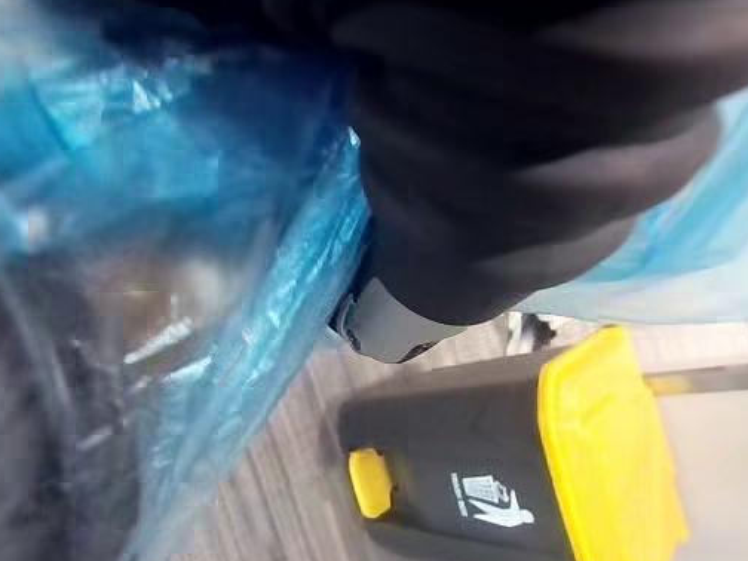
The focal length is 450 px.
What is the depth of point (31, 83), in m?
0.114
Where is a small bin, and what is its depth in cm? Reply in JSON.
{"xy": [518, 475], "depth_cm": 58.4}
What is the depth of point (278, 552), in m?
0.739
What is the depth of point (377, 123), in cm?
6.6
